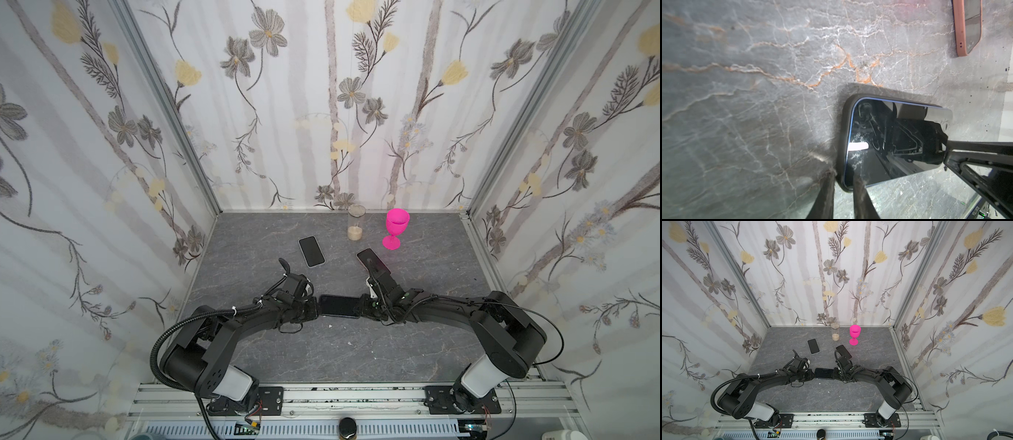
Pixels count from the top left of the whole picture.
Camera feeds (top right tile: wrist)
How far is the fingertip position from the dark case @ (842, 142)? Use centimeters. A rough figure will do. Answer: The straight-line distance between the gripper tips and the dark case @ (842, 142) is 3 cm.
